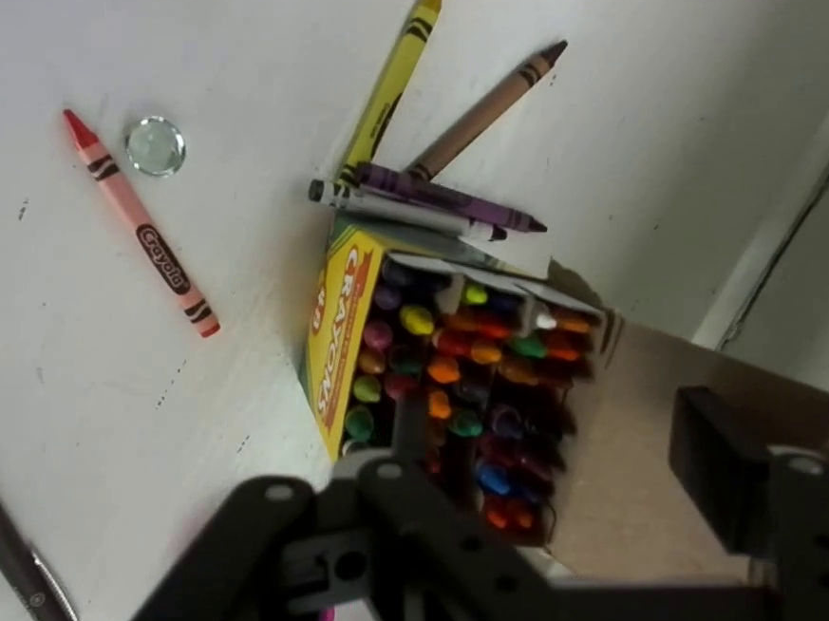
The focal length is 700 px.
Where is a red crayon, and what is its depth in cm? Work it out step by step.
Location: (141, 225)
Edge pixels: (63, 109), (213, 334)
Size in the image = √((213 - 63)² + (334 - 109)²) = 270 px
Real size ≈ 9.2 cm
Depth = focal length × real size / size in the image = 700 × 9.2 / 270 = 23.9 cm
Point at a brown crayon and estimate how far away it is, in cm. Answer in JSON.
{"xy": [487, 111], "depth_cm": 27.8}
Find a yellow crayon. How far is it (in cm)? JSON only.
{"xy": [392, 86], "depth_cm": 26.2}
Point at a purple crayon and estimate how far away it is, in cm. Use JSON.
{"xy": [454, 198], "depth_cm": 27.7}
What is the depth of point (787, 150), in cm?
33.5
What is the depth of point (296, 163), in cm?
26.5
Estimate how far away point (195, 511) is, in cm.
29.7
